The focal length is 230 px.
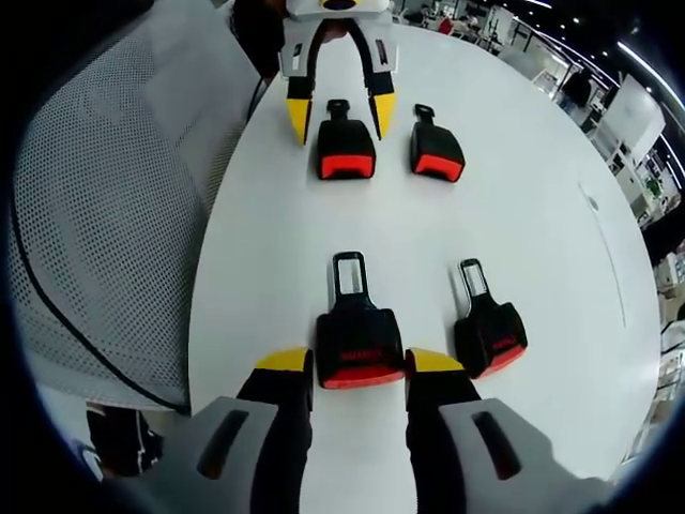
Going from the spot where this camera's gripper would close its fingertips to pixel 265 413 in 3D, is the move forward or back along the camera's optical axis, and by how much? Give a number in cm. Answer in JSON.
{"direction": "back", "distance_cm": 6.9}

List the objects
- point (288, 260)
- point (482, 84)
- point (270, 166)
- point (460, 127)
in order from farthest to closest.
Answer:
1. point (482, 84)
2. point (460, 127)
3. point (270, 166)
4. point (288, 260)

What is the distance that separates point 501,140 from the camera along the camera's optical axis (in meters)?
0.265

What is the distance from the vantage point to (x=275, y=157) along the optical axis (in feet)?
0.681

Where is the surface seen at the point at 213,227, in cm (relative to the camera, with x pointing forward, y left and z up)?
(17.0, 11.8, 2.5)

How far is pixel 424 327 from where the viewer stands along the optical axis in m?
0.152

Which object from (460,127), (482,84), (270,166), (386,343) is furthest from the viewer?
(482,84)

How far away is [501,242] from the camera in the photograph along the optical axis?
0.191 meters

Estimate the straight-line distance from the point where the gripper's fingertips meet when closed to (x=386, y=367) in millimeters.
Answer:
21

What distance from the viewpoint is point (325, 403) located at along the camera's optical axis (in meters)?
0.125

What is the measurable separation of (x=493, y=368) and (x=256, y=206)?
228mm

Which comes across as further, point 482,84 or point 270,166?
point 482,84

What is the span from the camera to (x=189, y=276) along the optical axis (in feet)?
0.520

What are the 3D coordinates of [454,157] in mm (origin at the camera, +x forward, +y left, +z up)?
(185, -99, 93)

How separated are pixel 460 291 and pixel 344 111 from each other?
0.238 metres

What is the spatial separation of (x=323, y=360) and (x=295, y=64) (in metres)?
0.223

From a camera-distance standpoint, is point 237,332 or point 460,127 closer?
point 237,332

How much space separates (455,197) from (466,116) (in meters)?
0.197

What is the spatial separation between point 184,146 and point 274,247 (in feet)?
0.482

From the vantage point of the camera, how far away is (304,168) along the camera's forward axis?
0.668 feet

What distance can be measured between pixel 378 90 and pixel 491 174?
17.5 cm

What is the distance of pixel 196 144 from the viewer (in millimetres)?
175

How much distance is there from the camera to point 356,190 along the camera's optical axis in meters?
0.197

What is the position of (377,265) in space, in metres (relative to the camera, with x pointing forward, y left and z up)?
(0.169, -0.021, -0.006)

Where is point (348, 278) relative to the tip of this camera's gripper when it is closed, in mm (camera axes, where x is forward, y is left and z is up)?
(28, 5, 46)

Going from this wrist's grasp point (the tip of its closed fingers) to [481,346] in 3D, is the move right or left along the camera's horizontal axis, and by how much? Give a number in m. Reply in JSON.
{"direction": "right", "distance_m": 0.085}
